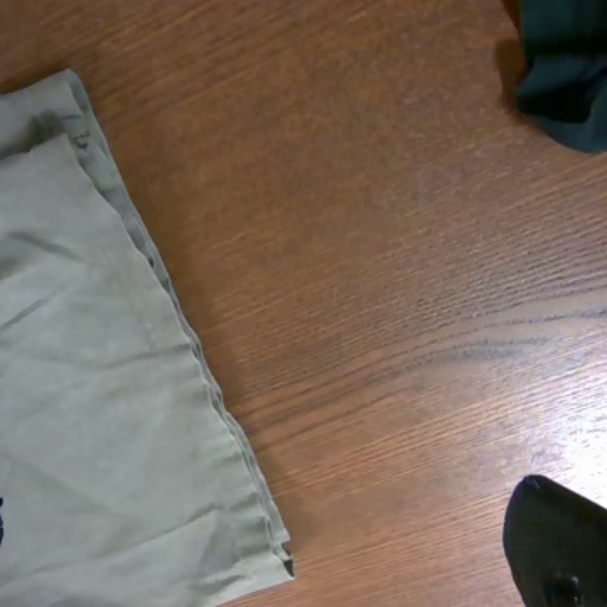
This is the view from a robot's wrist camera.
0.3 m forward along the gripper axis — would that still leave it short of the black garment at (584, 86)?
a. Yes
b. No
b. No
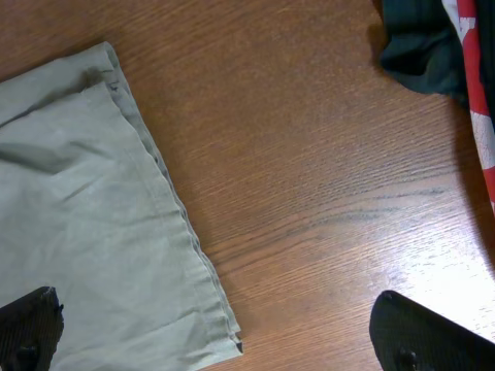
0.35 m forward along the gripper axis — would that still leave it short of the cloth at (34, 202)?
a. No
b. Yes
a. No
